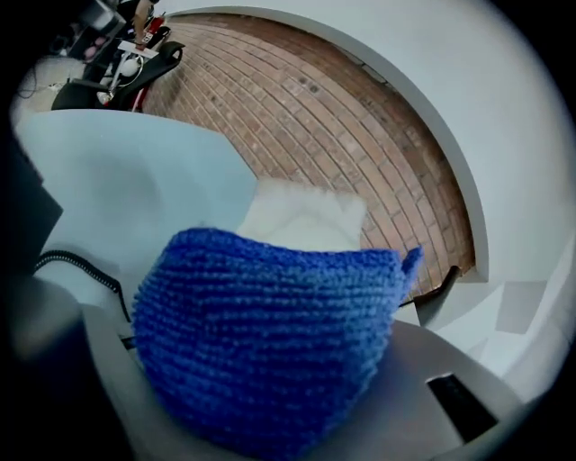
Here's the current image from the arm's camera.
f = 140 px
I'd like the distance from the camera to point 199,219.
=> approx. 266 mm
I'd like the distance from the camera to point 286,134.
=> approx. 495 mm
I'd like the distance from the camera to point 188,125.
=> approx. 384 mm
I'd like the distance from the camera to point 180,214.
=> approx. 234 mm
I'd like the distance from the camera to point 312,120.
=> approx. 446 mm
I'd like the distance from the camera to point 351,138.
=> approx. 423 mm
